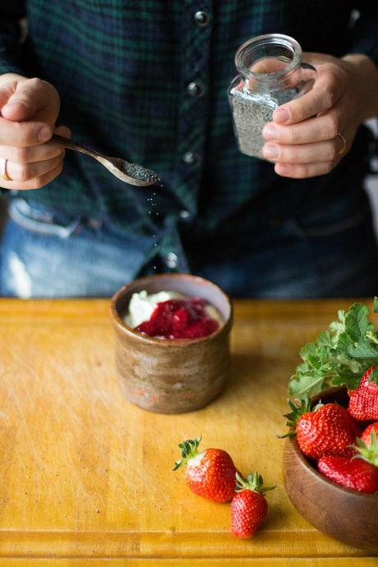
i need the depth for the brown glazed ceramic cup near [170, 357] -> Estimated at 82.1 cm.
Next, the distance between the brown glazed ceramic cup near [170, 357] and the glass jar near [265, 85]. -> About 20.4 cm.
Give the 3D distance separating pixel [7, 348] and pixel [233, 436]. -> About 20.1 cm, straight-line.
Give me the range from the camera to pixel [172, 53]. -> I'd estimate 90.6 cm.
Between pixel [275, 207] and pixel [172, 53], how far is it? -> It comes to 16.9 cm.
Given 200 cm, is the glass jar nearer the camera than that? -> yes
Which is nearer in depth, pixel [233, 436] or pixel [275, 207]? -> Pixel [233, 436], it seems.
Find the distance between pixel [7, 348] and the camera. -> 91.3 cm or so.
